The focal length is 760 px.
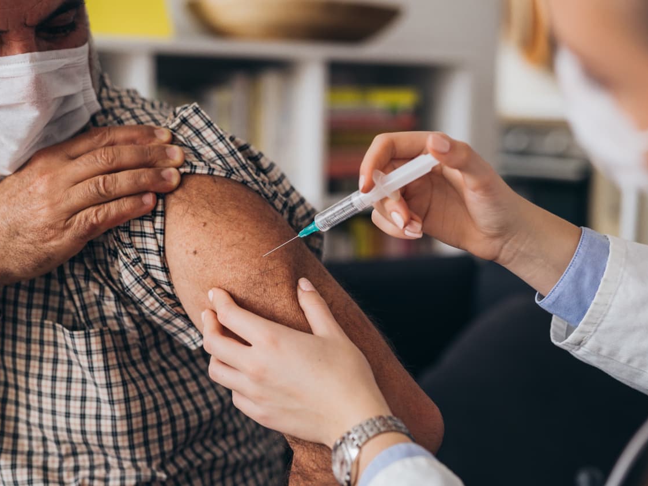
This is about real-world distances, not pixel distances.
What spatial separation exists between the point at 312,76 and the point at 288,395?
2035 mm

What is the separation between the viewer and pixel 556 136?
4.95 m

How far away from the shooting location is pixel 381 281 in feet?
7.29

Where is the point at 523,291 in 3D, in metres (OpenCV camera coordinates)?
(0.58, 0.14, 2.20)

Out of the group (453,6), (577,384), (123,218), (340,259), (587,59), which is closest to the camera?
(587,59)

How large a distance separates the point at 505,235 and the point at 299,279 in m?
0.30

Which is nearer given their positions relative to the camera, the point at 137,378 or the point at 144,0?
the point at 137,378

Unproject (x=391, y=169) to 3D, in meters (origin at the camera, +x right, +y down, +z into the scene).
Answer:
(0.10, -0.10, 1.06)

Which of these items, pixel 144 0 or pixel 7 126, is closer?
pixel 7 126

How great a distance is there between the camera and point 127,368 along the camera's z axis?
1.18 m

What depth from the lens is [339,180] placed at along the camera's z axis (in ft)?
9.64

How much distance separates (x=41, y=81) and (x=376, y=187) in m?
0.49

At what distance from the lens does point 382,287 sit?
7.29 ft

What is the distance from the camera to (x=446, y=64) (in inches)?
120

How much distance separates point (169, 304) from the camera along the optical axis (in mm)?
1097

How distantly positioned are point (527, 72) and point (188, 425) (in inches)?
178

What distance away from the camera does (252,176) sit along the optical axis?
1.10 metres

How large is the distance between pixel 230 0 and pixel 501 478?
176 cm

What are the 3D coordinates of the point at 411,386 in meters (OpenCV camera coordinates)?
(0.11, 0.19, 0.99)

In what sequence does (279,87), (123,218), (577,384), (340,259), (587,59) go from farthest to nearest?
(279,87) > (340,259) > (577,384) > (123,218) > (587,59)

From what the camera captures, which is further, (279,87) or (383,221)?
(279,87)

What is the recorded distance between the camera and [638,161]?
77cm

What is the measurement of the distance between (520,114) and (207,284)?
188 inches
